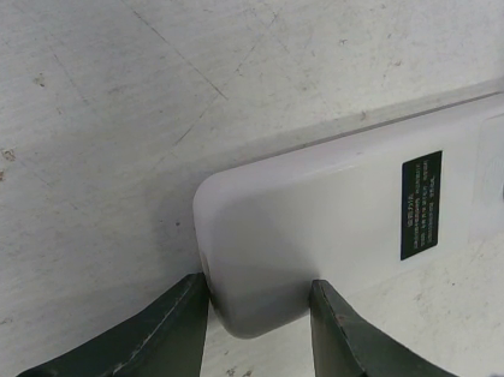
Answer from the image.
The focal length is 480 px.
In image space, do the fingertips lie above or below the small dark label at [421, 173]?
In the image, the fingertips are below the small dark label at [421, 173].
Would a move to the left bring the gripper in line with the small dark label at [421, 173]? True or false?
false
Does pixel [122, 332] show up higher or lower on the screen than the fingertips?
Pixel [122, 332] is lower in the picture.
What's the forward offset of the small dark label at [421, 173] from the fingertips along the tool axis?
Close to 3.1 cm.
